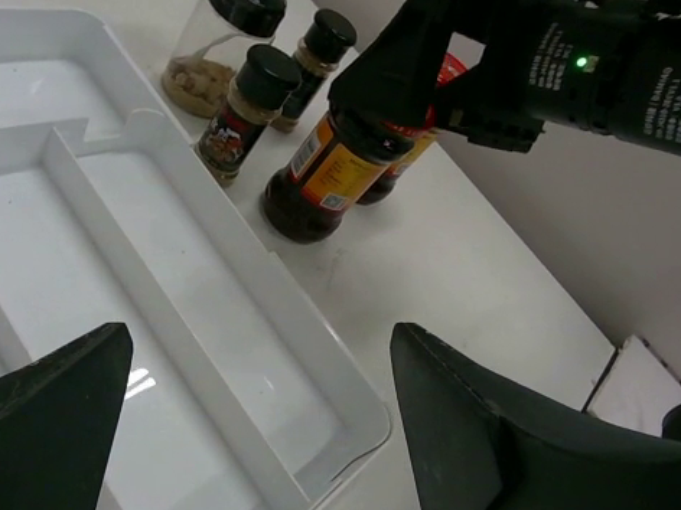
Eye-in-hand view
lateral correction for the white divided tray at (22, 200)	left
remaining TCP advance to the black knob lid at (269, 74) (mm)	244
fingers to the white divided tray forward along the gripper's pointing direction (mm)	162
